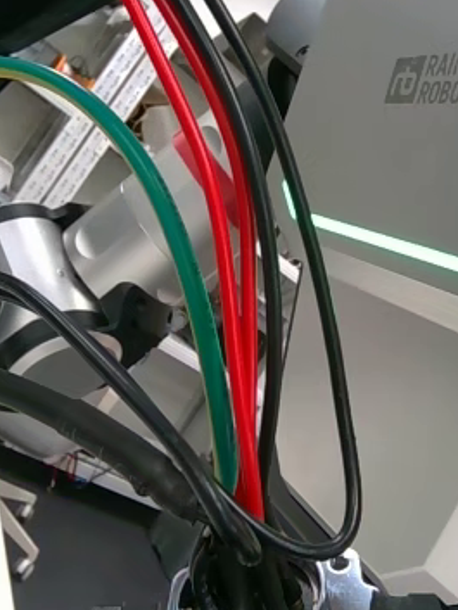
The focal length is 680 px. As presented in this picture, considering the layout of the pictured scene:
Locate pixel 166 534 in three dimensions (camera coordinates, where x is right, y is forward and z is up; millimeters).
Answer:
(-279, 3106, -1050)

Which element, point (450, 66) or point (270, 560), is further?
point (450, 66)

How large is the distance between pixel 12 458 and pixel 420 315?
2943 mm

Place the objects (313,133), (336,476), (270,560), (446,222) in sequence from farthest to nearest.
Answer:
(313,133) → (336,476) → (446,222) → (270,560)

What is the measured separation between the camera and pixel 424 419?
212mm

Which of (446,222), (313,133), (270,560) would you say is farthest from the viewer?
(313,133)

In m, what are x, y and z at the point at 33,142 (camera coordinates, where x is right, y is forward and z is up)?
(-0.784, 2.815, 0.657)

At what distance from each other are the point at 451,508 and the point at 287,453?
0.099 metres

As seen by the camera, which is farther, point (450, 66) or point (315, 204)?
point (315, 204)

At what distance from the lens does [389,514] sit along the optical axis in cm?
21.7

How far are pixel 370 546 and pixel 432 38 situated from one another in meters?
0.174

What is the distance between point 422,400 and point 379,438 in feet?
0.079

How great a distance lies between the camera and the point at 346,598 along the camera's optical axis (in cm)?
10.8

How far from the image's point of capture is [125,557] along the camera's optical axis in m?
2.839

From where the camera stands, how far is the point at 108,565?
8.794 ft

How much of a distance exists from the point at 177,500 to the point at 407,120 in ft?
0.590

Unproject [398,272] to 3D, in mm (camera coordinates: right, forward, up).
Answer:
(55, 218, 11)

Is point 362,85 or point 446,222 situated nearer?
point 446,222

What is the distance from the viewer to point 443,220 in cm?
20.5

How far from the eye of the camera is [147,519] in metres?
3.363

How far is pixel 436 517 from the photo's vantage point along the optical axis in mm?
198

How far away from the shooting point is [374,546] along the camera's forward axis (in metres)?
0.220

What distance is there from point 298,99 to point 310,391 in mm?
134
